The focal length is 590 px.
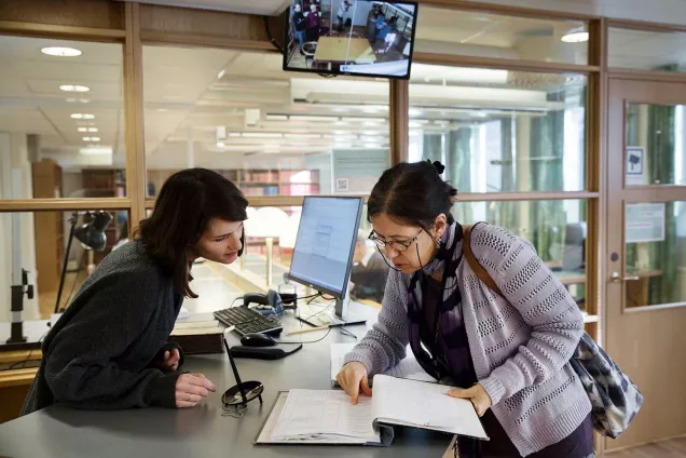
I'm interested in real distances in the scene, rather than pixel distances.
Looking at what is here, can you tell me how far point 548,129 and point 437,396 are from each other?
2721 millimetres

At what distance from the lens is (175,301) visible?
1500 millimetres

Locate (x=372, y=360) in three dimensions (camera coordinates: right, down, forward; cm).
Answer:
(8, 34, 153)

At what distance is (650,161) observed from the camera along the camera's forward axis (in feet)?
11.5

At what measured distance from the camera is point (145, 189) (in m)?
2.60

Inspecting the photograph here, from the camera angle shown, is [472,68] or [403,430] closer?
[403,430]

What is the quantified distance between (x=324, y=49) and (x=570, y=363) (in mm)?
1765

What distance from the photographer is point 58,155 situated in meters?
8.16

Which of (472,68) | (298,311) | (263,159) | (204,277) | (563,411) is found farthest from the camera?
(263,159)

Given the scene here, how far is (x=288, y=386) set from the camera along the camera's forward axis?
1.52m

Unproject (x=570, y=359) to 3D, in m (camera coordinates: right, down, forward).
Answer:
(0.58, 0.33, 1.49)

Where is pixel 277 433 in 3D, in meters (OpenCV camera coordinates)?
(-0.13, 0.41, 1.18)

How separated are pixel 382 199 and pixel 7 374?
1.94 m

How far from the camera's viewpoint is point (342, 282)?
2.02 m

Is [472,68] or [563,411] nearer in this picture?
[563,411]

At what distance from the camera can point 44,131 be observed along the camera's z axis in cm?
623

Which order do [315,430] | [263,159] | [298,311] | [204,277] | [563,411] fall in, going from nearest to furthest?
[315,430]
[563,411]
[298,311]
[204,277]
[263,159]

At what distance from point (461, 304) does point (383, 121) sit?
1868mm

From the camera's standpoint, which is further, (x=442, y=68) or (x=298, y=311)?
(x=442, y=68)

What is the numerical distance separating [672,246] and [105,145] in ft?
22.7

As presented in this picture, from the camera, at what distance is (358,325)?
7.23ft

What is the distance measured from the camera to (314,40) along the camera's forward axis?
8.61 feet

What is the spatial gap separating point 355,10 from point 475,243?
157cm
